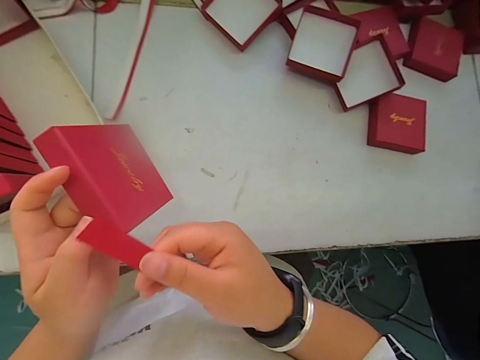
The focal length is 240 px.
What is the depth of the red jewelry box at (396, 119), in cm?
39.9
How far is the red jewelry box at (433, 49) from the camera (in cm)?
42.2
